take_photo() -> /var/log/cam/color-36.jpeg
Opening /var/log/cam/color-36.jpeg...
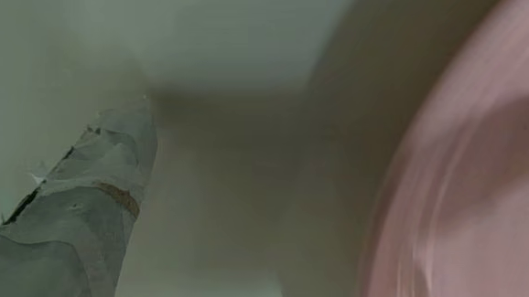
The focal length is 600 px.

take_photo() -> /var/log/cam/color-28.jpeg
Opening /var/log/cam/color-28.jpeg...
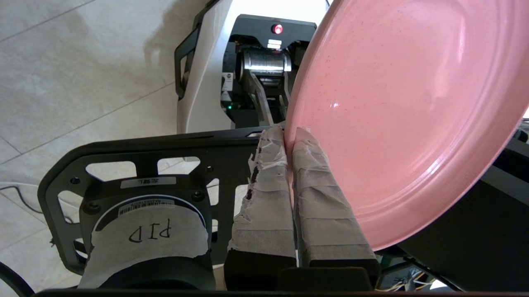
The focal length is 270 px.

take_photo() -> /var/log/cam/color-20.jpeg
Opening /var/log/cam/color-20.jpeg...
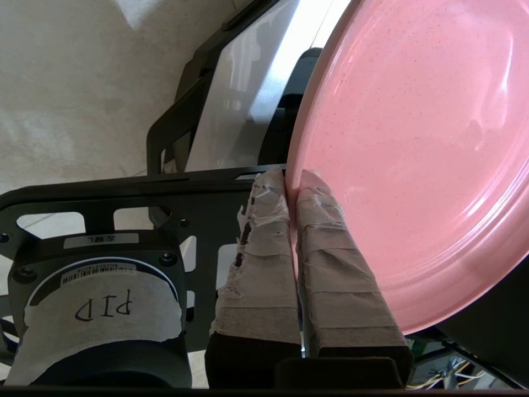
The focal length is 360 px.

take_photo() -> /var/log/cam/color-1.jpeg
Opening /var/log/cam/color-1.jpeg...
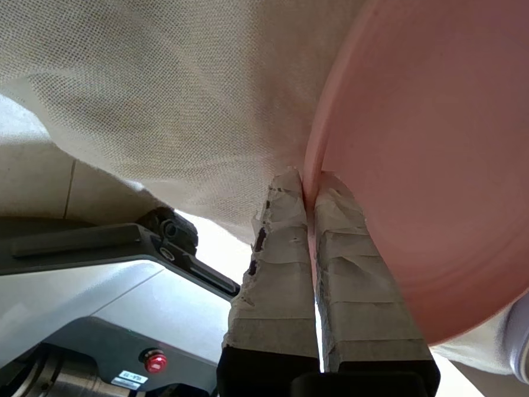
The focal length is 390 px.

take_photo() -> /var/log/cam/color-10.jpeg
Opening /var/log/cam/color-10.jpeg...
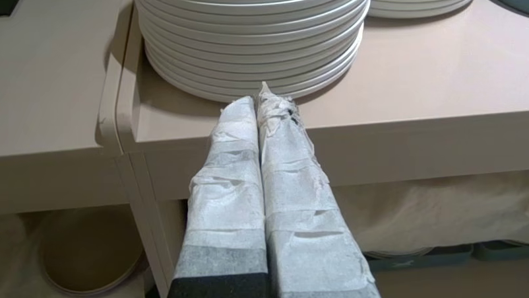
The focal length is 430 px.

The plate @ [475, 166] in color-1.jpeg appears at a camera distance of 191 mm.
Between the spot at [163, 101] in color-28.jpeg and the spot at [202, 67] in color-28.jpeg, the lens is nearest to the spot at [202, 67] in color-28.jpeg.
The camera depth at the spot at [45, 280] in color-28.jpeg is 1260 mm.
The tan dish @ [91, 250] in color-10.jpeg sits 693 mm from the camera.
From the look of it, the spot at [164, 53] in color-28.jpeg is 940 mm from the camera.
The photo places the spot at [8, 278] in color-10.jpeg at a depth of 670 mm.
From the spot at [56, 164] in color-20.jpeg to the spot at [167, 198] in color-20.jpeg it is 536 mm.
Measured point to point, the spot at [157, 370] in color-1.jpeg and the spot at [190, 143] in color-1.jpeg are 459 mm apart.
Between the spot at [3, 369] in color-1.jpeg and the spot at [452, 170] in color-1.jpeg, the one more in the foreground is the spot at [452, 170] in color-1.jpeg.
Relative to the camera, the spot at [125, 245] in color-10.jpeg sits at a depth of 694 mm.
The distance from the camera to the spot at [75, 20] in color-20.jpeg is 545 mm.
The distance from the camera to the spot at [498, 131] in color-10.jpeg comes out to 397 mm.
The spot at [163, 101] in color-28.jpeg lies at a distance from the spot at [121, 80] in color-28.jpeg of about 155 mm.
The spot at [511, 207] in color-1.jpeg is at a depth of 206 mm.
